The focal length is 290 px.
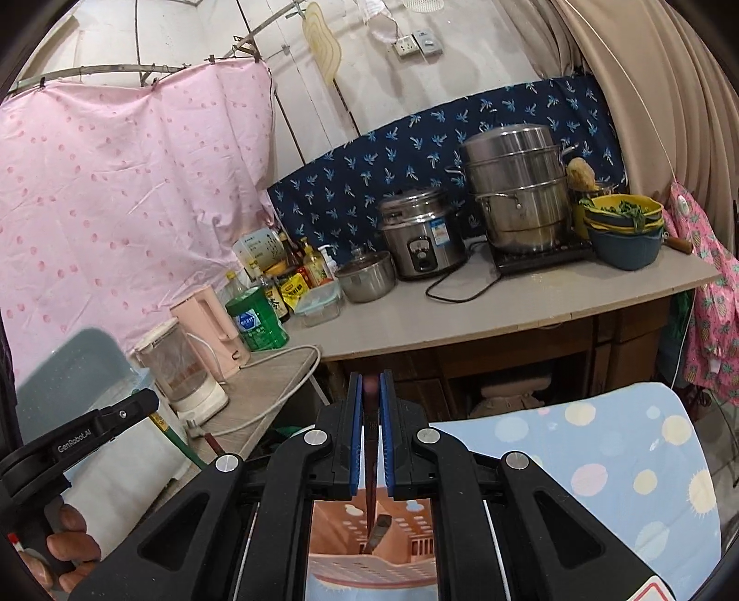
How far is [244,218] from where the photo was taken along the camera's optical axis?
104.8cm

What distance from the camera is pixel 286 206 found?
1175 mm

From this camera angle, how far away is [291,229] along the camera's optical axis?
4.008ft

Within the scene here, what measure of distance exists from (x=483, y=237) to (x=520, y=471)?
1072 mm

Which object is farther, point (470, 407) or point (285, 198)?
point (285, 198)

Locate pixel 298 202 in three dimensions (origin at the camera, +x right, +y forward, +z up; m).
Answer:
(-0.318, 1.152, 0.467)

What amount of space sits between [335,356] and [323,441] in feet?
1.966

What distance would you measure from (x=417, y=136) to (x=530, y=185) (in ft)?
1.657

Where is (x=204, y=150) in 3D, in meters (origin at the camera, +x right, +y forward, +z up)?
(-0.624, 0.815, 0.597)

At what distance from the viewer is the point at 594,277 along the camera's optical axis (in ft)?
1.688

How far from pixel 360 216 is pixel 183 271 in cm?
70.8

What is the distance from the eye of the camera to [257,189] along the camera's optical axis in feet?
3.518

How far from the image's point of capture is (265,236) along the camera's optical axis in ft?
3.775

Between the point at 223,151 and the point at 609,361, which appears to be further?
the point at 223,151

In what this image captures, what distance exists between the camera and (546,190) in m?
0.550

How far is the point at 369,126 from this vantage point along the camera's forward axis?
99.7cm

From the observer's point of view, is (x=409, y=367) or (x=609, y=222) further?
(x=409, y=367)
